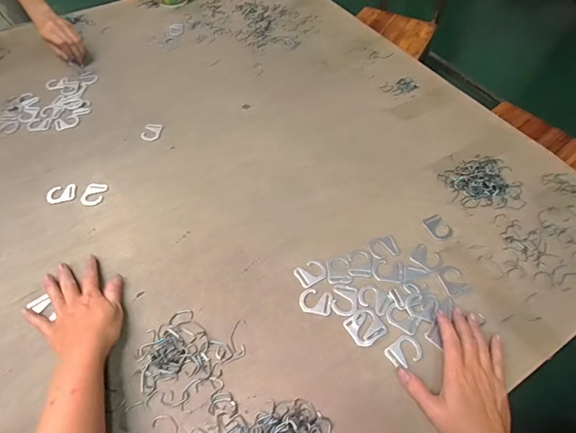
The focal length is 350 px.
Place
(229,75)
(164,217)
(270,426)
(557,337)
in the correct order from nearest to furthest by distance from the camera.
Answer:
(270,426)
(557,337)
(164,217)
(229,75)

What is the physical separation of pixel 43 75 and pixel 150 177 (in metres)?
0.438

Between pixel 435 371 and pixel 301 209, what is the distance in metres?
0.295

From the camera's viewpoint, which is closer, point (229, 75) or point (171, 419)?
point (171, 419)

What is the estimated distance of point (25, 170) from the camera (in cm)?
63.9

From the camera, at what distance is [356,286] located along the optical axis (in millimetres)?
503

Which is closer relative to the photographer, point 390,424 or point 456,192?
point 390,424

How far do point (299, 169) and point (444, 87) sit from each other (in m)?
0.390

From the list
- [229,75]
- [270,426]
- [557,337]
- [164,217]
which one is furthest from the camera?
[229,75]

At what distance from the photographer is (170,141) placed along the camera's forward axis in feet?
2.228

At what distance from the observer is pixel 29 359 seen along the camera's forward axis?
1.472ft

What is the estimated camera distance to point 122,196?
604 mm

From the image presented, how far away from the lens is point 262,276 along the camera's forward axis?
1.684 ft

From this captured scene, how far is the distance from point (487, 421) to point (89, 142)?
29.78 inches

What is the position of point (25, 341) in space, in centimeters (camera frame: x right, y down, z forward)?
(-34.1, 16.2, 45.8)

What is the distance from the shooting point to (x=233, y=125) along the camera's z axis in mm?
701

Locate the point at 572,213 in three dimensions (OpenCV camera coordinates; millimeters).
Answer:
(468, -5, 581)

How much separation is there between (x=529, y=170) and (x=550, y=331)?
294 mm

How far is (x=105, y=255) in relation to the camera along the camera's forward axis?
0.542 metres

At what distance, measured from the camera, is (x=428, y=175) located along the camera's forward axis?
0.620 meters

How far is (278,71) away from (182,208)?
412 mm

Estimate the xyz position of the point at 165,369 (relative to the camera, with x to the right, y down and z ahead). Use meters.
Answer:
(-0.152, 0.190, 0.439)

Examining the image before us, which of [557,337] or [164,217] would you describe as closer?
[557,337]
